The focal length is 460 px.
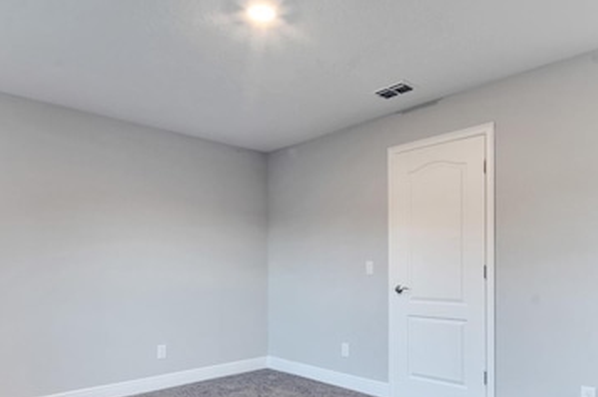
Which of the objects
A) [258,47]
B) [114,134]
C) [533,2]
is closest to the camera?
[533,2]

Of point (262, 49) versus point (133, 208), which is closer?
point (262, 49)

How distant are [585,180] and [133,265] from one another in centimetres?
362

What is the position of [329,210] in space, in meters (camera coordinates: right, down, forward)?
(0.31, 0.14, 4.59)

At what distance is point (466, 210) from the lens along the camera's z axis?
3.42 metres

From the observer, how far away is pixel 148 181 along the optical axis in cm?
443

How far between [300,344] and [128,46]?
3150mm

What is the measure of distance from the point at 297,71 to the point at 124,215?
209 cm

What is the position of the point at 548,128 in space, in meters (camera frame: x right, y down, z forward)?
(1.63, -0.44, 3.02)

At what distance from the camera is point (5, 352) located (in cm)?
344

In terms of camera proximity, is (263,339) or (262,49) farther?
(263,339)

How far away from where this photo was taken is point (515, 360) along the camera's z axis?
298cm

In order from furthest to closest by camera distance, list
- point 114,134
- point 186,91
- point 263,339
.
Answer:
point 263,339 > point 114,134 > point 186,91

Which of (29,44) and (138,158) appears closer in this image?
(29,44)

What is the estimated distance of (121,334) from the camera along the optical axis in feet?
13.3

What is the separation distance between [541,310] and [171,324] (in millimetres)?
3203

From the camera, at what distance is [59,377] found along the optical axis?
3657mm

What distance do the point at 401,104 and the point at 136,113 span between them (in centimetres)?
222

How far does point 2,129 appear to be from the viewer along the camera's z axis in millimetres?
3697

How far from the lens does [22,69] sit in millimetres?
3281

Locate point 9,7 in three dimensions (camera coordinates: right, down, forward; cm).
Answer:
(-145, -93, 255)

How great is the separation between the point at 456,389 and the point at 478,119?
2010 mm

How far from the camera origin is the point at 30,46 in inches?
116
